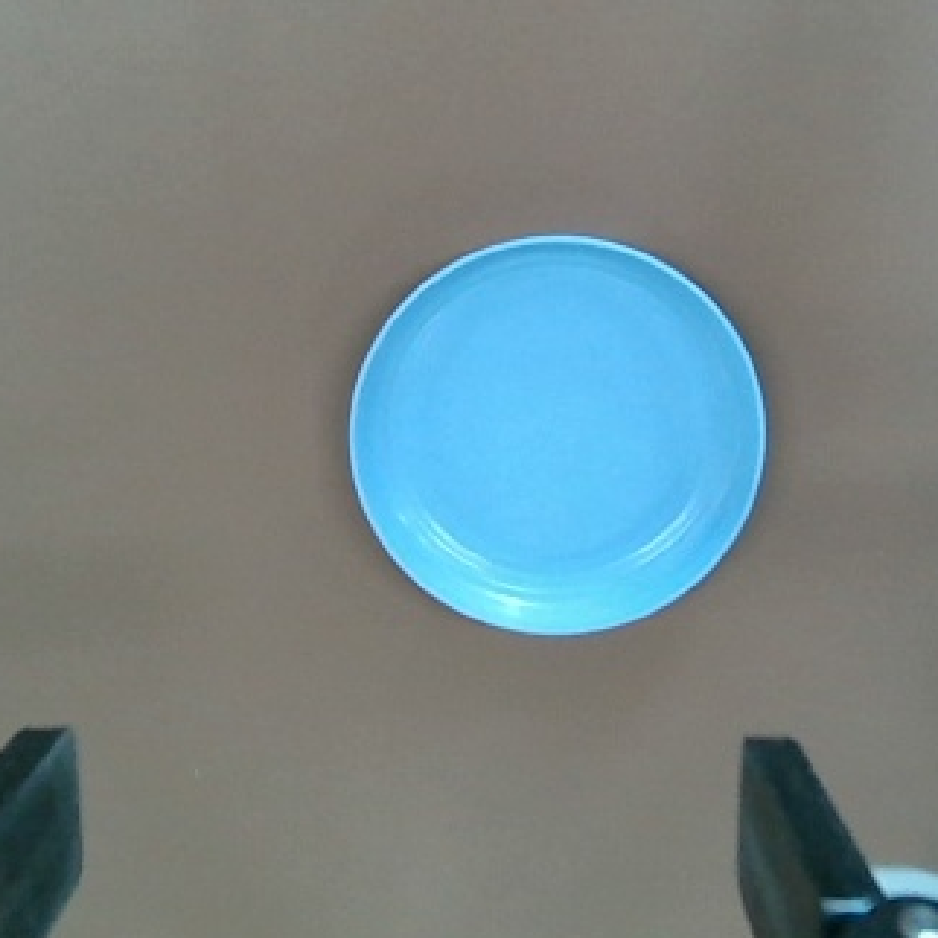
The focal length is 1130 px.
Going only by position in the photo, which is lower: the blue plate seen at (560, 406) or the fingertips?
the fingertips
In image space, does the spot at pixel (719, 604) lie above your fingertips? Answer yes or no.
yes
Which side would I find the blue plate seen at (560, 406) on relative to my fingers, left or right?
right
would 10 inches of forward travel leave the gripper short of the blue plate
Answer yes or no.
yes
